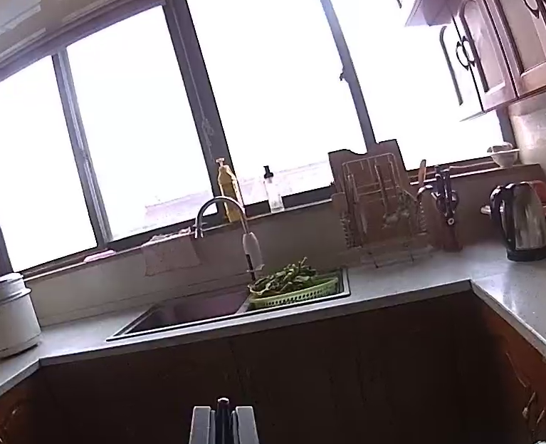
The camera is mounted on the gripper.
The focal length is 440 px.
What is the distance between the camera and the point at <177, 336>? 1.18 m
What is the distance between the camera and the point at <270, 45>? 1.88 m
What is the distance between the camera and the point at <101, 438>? 1.26 m
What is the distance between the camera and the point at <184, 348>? 1.19 m
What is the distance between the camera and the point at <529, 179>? 1.52 m
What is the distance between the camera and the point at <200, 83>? 1.89 m
